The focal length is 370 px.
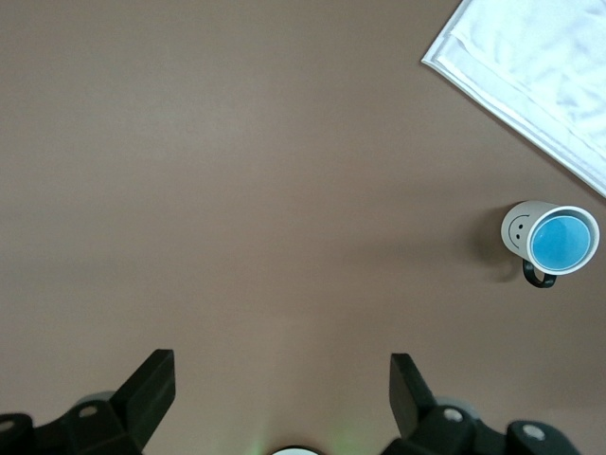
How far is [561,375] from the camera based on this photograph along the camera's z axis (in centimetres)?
61.9

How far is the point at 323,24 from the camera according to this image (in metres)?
0.520

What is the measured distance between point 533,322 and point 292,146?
49.0 centimetres

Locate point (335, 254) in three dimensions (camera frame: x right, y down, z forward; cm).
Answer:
(4.7, 3.6, 58.5)

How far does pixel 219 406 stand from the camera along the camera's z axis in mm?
647

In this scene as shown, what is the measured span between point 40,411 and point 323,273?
1.860 feet

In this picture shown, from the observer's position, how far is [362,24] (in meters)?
0.521

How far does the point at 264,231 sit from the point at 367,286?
7.43 inches

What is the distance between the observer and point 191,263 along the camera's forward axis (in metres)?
0.594

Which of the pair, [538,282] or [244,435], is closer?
[538,282]

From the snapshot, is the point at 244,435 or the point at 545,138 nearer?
the point at 545,138

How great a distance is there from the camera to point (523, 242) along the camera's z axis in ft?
1.649

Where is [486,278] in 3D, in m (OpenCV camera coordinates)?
(0.292, 0.076, 0.592)

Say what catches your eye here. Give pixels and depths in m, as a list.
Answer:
- white mug (523,227): 0.511 m

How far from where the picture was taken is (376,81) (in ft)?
1.753

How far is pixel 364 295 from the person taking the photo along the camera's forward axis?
23.58 inches

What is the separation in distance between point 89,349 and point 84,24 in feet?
1.694
